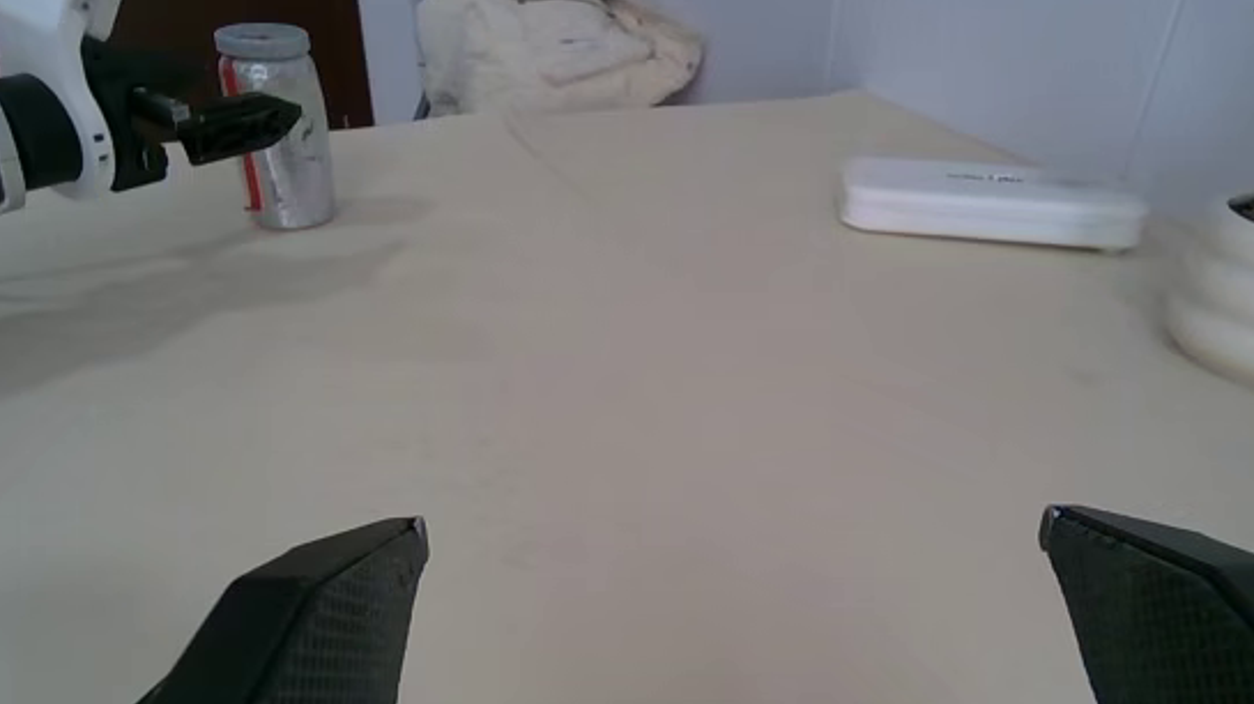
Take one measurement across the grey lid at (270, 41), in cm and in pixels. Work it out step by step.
Real span ≈ 4.7 cm
Edge pixels: (215, 41), (309, 41)
Span in pixels = 309 − 215 = 94 px
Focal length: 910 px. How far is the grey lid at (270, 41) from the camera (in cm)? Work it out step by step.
Distance from the camera = focal length × real span ÷ span in pixels = 910 × 4.7 ÷ 94 = 45.5 cm
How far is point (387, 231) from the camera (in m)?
0.550
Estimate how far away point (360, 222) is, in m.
0.561
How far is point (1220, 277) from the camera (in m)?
0.448
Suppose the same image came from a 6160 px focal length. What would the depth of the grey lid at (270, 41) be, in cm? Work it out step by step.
Distance from the camera = focal length × real span ÷ span in pixels = 6160 × 4.7 ÷ 94 = 308.0 cm
